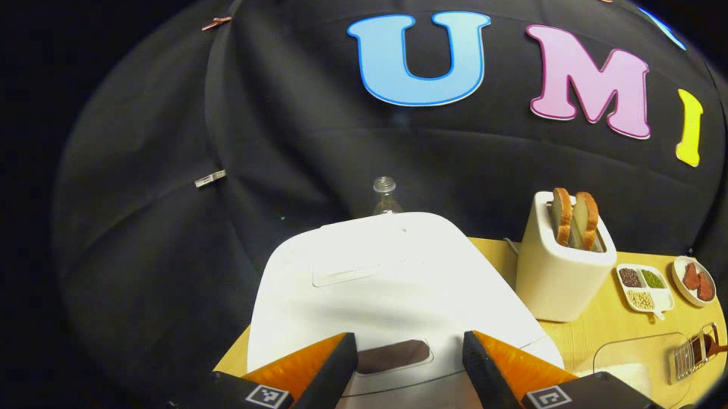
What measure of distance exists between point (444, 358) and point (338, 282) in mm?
130

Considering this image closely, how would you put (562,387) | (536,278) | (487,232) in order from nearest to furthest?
1. (562,387)
2. (536,278)
3. (487,232)

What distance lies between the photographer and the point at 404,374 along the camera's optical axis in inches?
4.92

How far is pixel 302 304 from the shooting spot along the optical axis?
20.4cm

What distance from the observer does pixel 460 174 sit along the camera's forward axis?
0.521 metres

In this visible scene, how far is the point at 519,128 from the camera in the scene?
1.400 ft

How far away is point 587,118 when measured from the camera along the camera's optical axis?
1.106 ft

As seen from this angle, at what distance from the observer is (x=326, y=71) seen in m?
0.529

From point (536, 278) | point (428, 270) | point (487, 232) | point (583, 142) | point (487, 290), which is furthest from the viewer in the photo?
point (487, 232)

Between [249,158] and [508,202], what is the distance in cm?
73.0

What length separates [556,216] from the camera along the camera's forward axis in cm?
28.1

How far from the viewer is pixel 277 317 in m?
0.191

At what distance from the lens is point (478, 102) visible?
1.451 feet

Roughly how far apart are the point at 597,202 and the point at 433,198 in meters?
0.430

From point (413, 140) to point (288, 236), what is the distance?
520 mm

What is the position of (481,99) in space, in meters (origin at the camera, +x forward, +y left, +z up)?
(0.437, -0.237, 0.268)

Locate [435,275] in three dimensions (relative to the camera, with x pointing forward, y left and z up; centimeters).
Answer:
(21.3, -6.7, -7.6)

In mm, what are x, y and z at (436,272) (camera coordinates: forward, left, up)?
(218, -69, -74)

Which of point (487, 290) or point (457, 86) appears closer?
point (487, 290)

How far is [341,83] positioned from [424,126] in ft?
0.792

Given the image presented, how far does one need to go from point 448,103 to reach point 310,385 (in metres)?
0.558

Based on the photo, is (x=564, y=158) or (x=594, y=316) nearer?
(x=594, y=316)

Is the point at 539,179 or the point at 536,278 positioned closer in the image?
the point at 536,278
